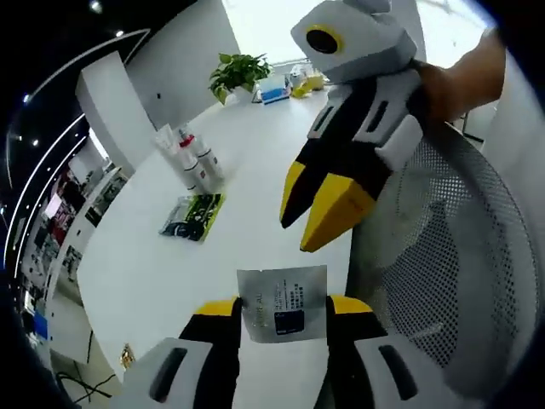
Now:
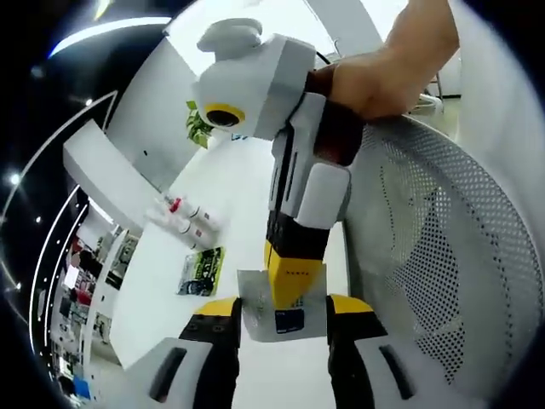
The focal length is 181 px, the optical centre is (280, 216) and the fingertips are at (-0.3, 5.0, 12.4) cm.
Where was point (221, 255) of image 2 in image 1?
[220, 202]
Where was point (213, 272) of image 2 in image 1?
[207, 217]
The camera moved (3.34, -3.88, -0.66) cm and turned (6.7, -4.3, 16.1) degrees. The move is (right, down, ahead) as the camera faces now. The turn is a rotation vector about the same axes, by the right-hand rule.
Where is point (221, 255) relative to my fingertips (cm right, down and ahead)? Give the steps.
Match in image 1: (220, 202)
Lens distortion: too large to triangulate
Estimated depth ≈ 36.2 cm
Right of the camera ≈ -12.5 cm
Down from the camera ≈ 8.3 cm
From the fingertips = (right, down, depth) - fingertips = (-12.5, 8.3, 36.2) - (-0.3, 5.0, 12.4) = (-12.2, 3.3, 23.8) cm
Would the fingertips close on that exact spot? no
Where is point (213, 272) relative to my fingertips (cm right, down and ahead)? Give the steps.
Match in image 1: (207, 217)
Lens distortion: too large to triangulate
Estimated depth ≈ 34.3 cm
Right of the camera ≈ -14.0 cm
Down from the camera ≈ 11.6 cm
From the fingertips = (right, down, depth) - fingertips = (-14.0, 11.6, 34.3) - (-0.3, 5.0, 12.4) = (-13.7, 6.6, 21.9) cm
Would the fingertips close on that exact spot? no
